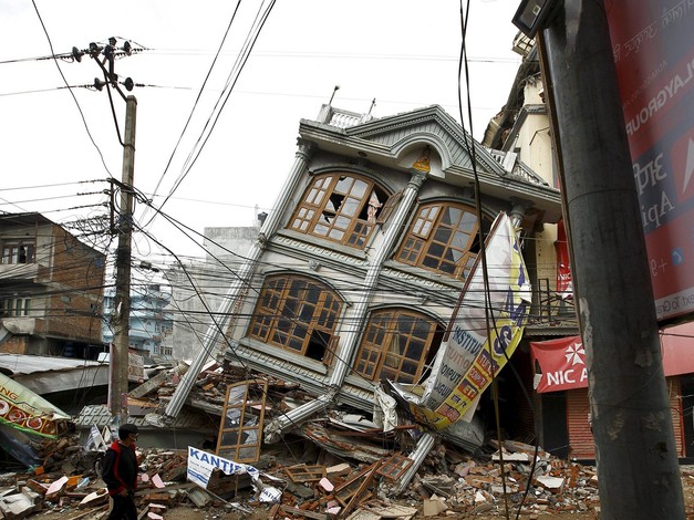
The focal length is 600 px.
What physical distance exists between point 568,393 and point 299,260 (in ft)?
28.8

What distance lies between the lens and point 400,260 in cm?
1811

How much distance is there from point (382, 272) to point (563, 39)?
1473cm

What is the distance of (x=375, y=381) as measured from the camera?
56.3ft

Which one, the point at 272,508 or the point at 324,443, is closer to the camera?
the point at 272,508

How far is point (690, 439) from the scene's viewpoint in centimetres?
1720

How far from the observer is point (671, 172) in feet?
9.55

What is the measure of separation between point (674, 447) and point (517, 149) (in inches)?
928

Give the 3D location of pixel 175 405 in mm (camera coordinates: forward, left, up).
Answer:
(16478, 4701, -3991)

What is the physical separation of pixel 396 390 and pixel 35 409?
9265 mm

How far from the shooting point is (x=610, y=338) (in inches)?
105

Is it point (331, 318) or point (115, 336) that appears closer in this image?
point (115, 336)

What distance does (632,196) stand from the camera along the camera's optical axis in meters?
2.79

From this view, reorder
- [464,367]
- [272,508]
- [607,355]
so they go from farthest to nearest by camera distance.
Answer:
[464,367]
[272,508]
[607,355]

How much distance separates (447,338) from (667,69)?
42.0ft

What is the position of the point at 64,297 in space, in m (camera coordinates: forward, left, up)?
(35.71, 16.73, -2.20)

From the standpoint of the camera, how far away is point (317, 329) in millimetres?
17445

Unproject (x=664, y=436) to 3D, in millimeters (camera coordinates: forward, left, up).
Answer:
(2606, -1387, -771)

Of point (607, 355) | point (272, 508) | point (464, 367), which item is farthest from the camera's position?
point (464, 367)

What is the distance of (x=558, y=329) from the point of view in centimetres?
1739

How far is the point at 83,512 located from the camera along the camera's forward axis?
40.6 ft

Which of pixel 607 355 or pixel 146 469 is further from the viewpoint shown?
pixel 146 469

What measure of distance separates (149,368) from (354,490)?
48.2 feet
